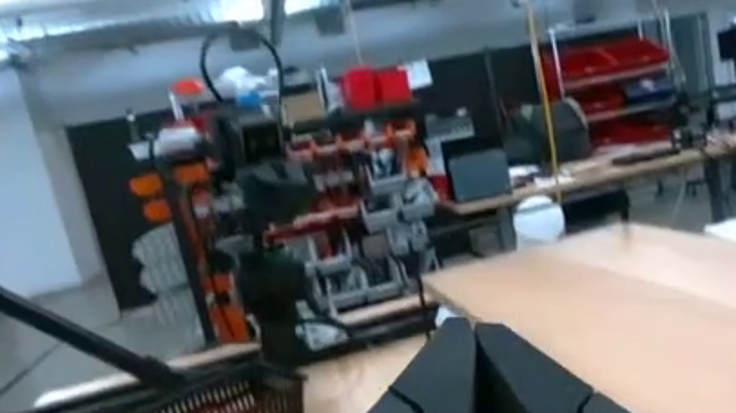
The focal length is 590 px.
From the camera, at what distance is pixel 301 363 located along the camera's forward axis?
0.739 m

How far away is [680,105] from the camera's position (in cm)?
281.3

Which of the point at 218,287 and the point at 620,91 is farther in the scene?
the point at 620,91

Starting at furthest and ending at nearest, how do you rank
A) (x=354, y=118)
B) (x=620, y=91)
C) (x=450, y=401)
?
1. (x=620, y=91)
2. (x=354, y=118)
3. (x=450, y=401)

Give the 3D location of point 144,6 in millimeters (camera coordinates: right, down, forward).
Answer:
(-1506, -1350, 4183)

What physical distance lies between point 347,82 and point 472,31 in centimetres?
240.9

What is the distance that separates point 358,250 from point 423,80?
2.280 meters

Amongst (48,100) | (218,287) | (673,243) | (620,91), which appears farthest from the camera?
(48,100)

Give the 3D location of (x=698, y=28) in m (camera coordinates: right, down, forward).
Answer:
(2.530, -1.364, 4.368)

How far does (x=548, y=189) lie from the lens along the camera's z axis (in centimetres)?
221.3

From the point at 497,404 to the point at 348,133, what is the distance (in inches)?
85.98

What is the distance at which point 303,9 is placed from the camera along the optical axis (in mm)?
4329

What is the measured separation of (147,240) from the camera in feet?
8.434

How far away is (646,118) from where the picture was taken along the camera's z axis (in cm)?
372.1

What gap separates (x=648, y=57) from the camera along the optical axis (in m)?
3.941

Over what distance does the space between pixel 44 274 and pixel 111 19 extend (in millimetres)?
1855

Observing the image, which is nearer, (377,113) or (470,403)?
(470,403)

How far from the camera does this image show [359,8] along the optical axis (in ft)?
14.199

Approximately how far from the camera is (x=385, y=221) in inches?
87.55

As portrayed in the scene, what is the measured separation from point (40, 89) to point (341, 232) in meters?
3.150

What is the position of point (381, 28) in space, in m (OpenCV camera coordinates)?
(0.109, -1.284, 4.335)

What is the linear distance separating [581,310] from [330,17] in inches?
168.48

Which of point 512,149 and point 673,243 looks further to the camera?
point 512,149
